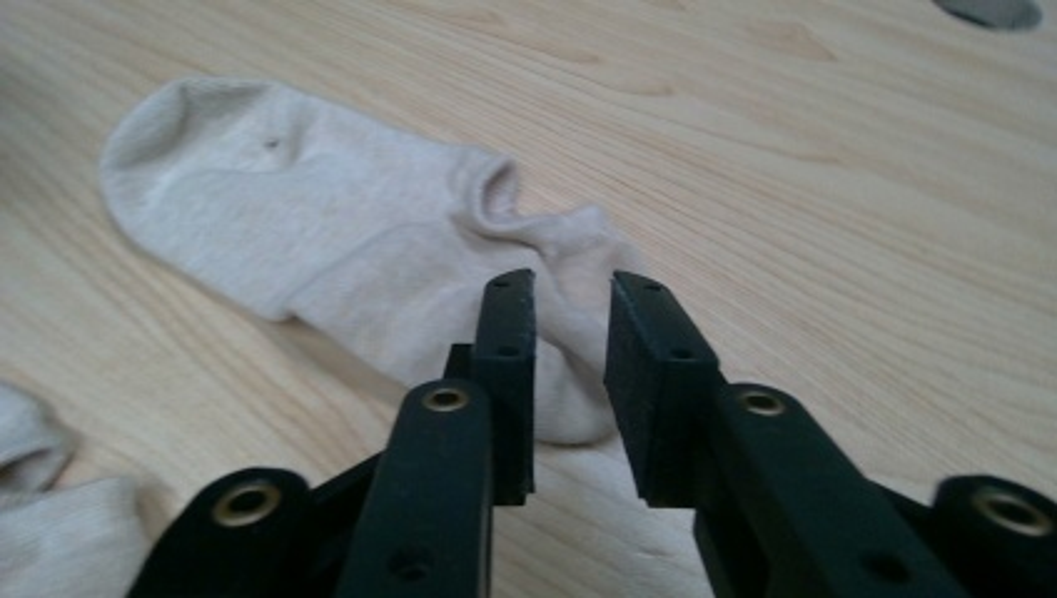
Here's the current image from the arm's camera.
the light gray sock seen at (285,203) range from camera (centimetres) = 16.3
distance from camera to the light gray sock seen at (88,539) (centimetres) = 10.9
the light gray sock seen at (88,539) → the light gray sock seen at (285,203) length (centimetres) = 9.6
